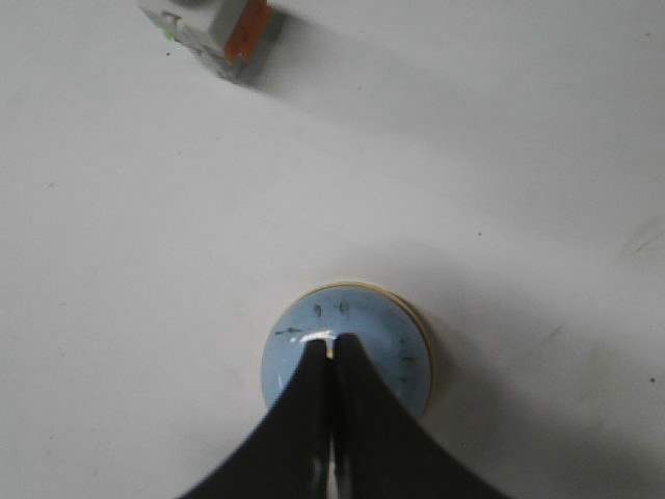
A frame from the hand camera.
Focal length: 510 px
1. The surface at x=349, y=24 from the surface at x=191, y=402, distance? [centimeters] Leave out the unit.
16.8
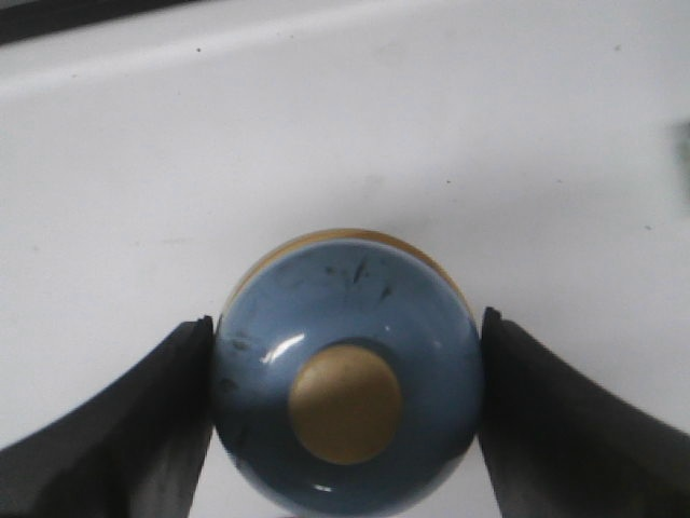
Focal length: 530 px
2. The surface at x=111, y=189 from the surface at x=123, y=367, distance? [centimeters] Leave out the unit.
7.0
